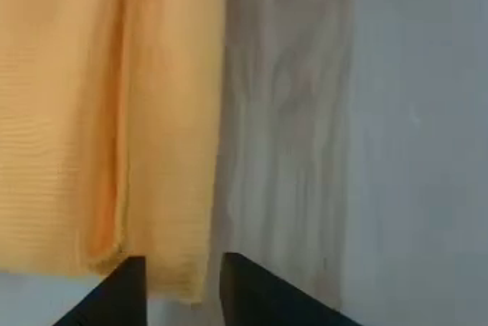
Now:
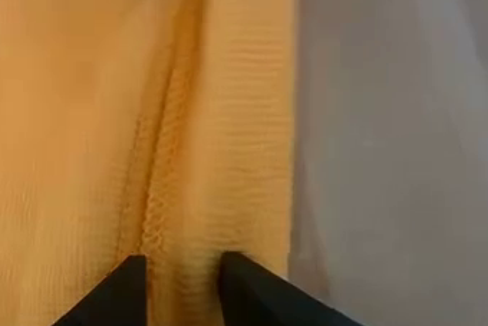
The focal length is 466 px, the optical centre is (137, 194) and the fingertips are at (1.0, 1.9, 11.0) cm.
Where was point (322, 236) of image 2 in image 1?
[348, 198]
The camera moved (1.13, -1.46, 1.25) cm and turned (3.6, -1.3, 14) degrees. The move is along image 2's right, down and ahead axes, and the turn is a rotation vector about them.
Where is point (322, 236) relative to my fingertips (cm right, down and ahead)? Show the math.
In image 1: (348, 198)
Lens distortion: small
Without the rotation = (348, 198) rotated by (-3.6, 1.3, -14) degrees = (359, 174)
Disparity in y = 174 − 236 = -62 px
Pixels from centre = 174 − 194 = -20 px
Depth = (focal length × move down − pixels from centre × move ahead) ÷ disparity = (466 × (-1.46) − (-20) × 1.25) ÷ (-62) = (-680.36 − (-25)) ÷ (-62) = -655.36 ÷ (-62) = 10.6 cm
Right of the camera = (x − centre x) × depth ÷ focal length = (322 − 137) × 10.6 ÷ 466 = 4.2 cm
Down from the camera = (y − centre y) × depth ÷ focal length = (236 − 194) × 10.6 ÷ 466 = 1.0 cm
From the fingertips = (right, down, depth) − fingertips = (4.2, 1.0, 10.6) − (1.0, 1.9, 11.0) = (3.2, -0.9, -0.4) cm
Would the fingertips close on that exact spot? maybe
